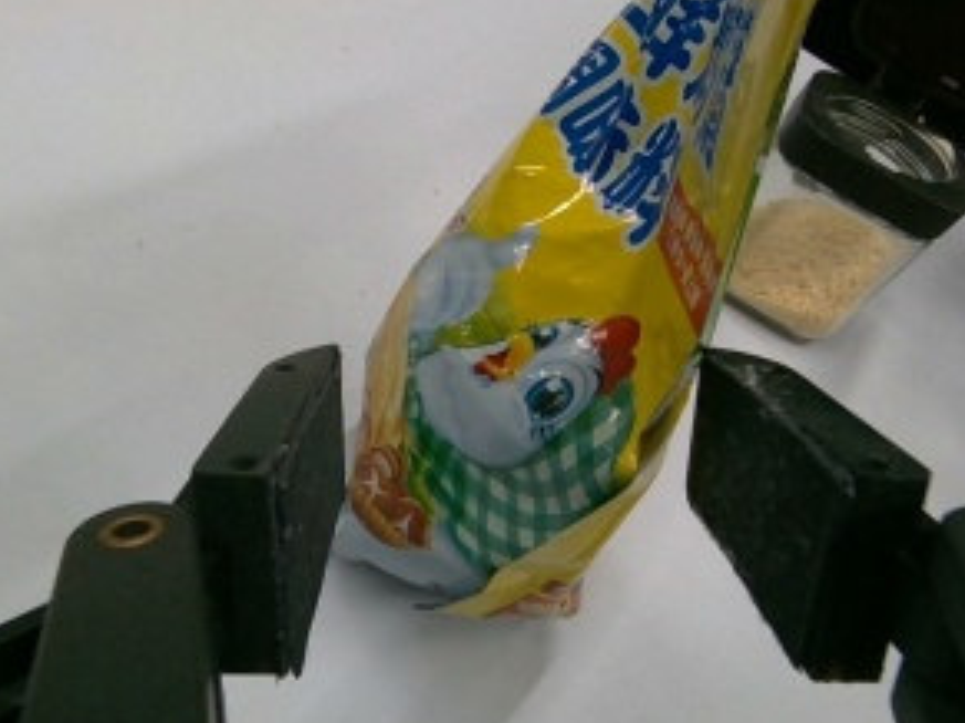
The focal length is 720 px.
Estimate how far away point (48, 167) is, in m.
0.249
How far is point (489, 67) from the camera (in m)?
0.384
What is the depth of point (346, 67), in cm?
34.3
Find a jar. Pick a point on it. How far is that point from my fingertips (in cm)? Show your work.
Where the fingertips would meet: pixel (512, 404), depth ≈ 11.2 cm
Jar: pixel (863, 180), depth ≈ 26.5 cm
Ahead = object depth − fingertip depth = 26.5 − 11.2 = 15.3 cm
Right of the fingertips ≈ 14.4 cm
Down from the fingertips ≈ -8.0 cm
Total distance = √(ahead² + right² + down²) = √(15.3² + 14.4² + (-8.0)²) = 22.5 cm
